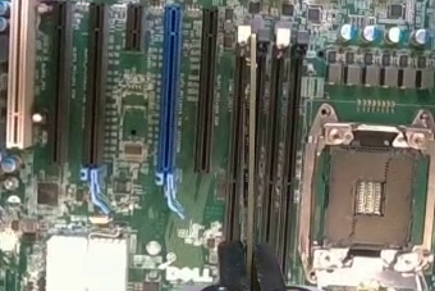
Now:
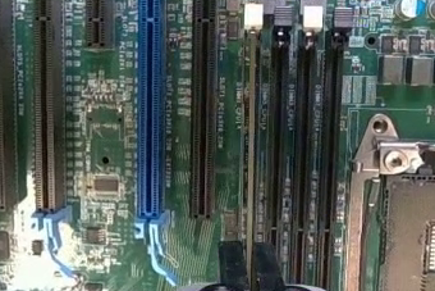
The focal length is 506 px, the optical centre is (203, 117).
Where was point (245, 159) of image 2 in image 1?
[233, 133]
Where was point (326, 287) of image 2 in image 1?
[288, 224]
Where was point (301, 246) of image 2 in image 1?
[270, 195]
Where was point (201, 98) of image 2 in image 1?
[206, 89]
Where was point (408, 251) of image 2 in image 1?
[344, 199]
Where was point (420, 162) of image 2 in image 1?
[352, 137]
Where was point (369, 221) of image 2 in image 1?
[317, 177]
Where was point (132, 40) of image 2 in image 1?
[157, 47]
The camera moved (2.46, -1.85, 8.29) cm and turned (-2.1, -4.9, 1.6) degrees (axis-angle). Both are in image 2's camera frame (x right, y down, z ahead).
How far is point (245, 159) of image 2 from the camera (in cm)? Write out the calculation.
Match in image 1: (233, 133)
Lens distortion: small
Corrected for the turn = (233, 133) rotated by (2.1, 4.9, -1.6) degrees = (277, 113)
Shift in y = 113 - 159 = -46 px
Pixels from centre = 113 - 117 = -4 px
Depth = (focal length · move down - pixels from centre · move ahead) / shift = (506 · (-1.85) - (-4) · 8.29) / (-46) = (-936.1 - (-33.16)) / (-46) = -902.94 / (-46) = 19.6 cm
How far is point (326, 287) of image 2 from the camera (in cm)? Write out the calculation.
Match in image 1: (288, 224)
Lens distortion: small
Corrected for the turn = (288, 224) rotated by (2.1, 4.9, -1.6) degrees = (335, 204)
Shift in y = 204 - 287 = -83 px
Pixels from centre = 204 - 117 = 87 px
Depth = (focal length · move down - pixels from centre · move ahead) / shift = (506 · (-1.85) - 87 · 8.29) / (-83) = (-936.1 - 721.23) / (-83) = -1657.33 / (-83) = 20.0 cm
